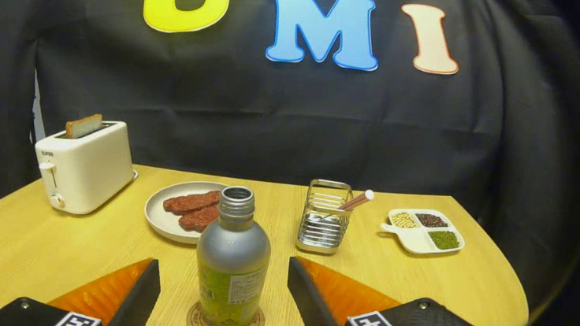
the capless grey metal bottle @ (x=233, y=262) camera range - 17.0 centimeters.
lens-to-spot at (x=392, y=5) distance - 58.7 centimeters.
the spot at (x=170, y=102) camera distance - 70.8 centimeters.
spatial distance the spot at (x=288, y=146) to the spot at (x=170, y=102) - 39.1 centimeters.
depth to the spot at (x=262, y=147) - 75.2 centimeters.
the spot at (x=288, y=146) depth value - 74.8 centimeters.
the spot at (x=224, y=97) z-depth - 70.2 centimeters.
